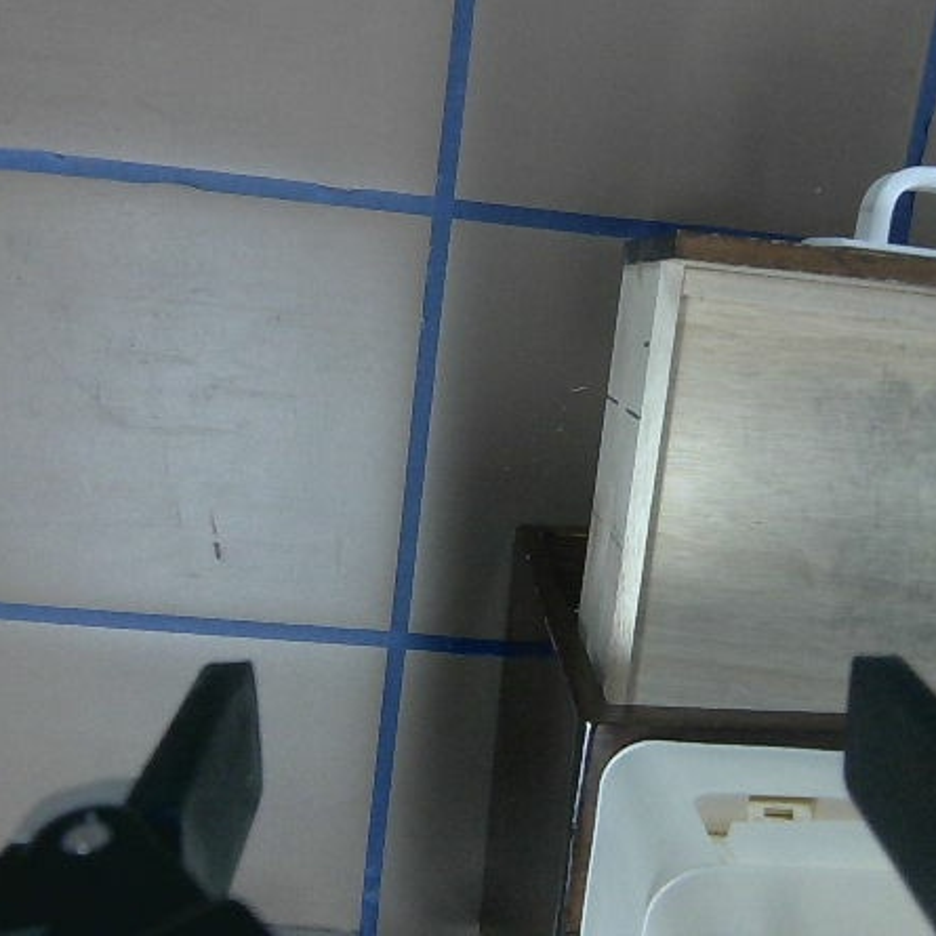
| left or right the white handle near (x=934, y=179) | right |
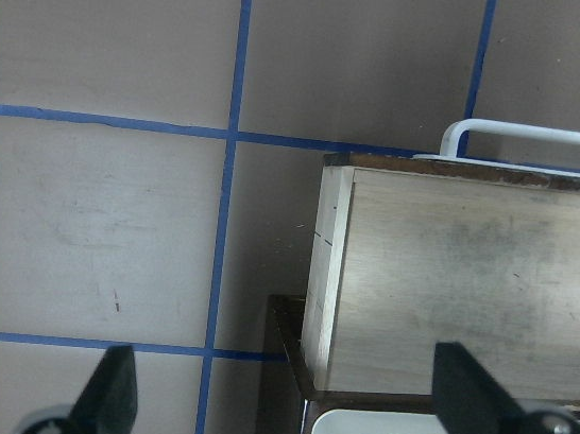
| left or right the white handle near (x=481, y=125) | right |
